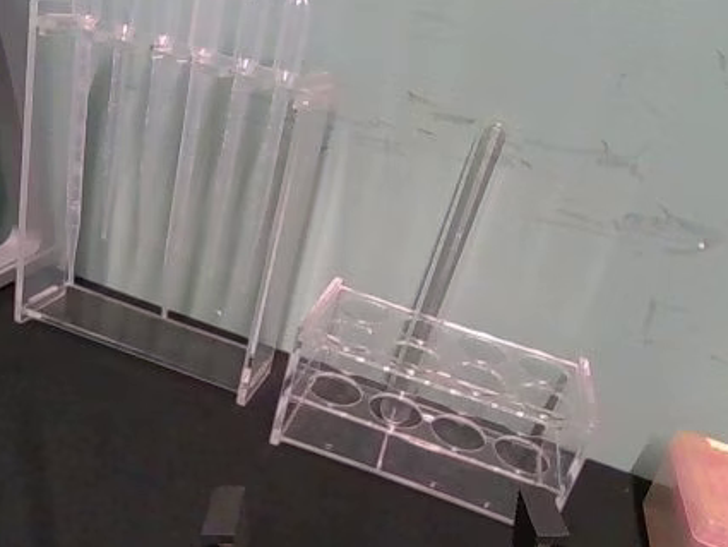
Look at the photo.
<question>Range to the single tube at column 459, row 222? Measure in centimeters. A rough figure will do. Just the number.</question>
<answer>39</answer>
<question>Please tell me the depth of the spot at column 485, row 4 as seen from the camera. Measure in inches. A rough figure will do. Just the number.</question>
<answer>14</answer>
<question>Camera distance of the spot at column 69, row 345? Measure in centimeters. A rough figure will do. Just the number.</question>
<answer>39</answer>
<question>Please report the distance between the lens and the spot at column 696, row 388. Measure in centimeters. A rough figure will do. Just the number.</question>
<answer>39</answer>
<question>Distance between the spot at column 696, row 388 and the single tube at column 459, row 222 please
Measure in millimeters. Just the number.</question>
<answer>169</answer>
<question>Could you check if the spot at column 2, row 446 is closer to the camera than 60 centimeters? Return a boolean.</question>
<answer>true</answer>
